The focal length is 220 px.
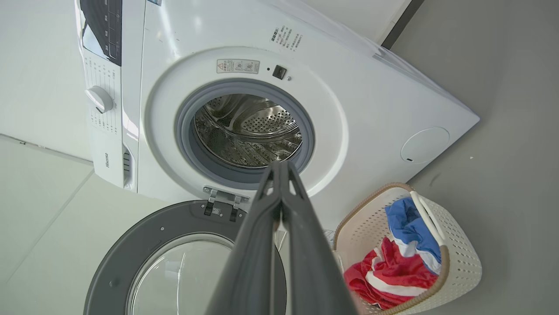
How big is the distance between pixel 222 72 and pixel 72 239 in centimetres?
121.9

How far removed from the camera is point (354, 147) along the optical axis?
51.5 cm

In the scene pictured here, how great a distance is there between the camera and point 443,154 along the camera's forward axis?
22.01 inches

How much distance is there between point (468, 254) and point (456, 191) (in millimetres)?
169

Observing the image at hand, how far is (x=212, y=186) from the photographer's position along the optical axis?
64.7 centimetres

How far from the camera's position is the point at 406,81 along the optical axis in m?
0.409

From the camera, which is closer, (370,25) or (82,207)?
(370,25)

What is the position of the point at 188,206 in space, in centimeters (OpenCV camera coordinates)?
(-24.6, 14.0, 59.7)

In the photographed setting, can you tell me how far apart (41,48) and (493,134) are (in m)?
1.658

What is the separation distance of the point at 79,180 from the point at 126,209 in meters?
0.356

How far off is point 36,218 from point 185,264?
3.581 feet

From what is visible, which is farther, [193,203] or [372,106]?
[193,203]

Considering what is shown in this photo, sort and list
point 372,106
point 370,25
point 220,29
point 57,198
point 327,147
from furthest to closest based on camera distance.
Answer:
point 57,198 > point 370,25 > point 327,147 > point 372,106 > point 220,29

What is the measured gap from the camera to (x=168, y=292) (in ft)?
1.655

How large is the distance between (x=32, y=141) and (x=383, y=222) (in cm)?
194.8

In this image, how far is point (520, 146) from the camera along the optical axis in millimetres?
409

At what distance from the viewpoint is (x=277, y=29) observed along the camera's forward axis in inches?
13.86

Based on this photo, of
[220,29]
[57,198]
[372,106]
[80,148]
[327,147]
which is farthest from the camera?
[80,148]

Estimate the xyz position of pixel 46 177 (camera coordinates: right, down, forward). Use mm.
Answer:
(-1323, 123, 1194)

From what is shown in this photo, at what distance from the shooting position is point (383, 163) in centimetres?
55.2

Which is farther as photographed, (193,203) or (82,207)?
(82,207)

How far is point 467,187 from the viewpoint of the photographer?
1.573 ft

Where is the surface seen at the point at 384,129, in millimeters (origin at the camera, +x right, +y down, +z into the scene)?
(241, -60, 481)
